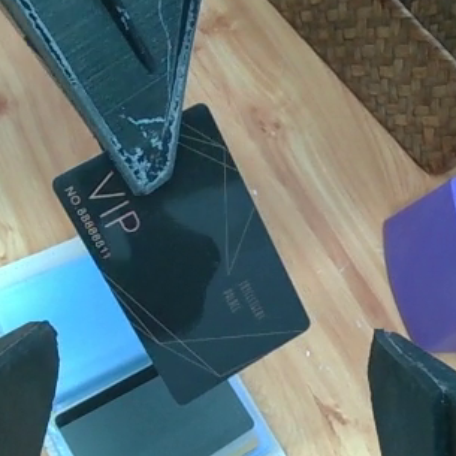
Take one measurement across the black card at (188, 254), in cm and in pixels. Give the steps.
Physical size ≈ 5.3 cm
Edges: (114, 294), (259, 216)
Size in the image = √((259 - 114)² + (294 - 216)²) = 165 px
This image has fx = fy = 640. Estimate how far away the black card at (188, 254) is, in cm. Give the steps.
Distance from the camera = focal length × physical size / size in the image = 640 × 5.3 / 165 = 20.6 cm
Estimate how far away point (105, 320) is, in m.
0.33
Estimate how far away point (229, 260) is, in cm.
21.0
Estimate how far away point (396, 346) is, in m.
0.13
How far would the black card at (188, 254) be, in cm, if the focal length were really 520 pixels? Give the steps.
Distance from the camera = focal length × physical size / size in the image = 520 × 5.3 / 165 = 16.7 cm
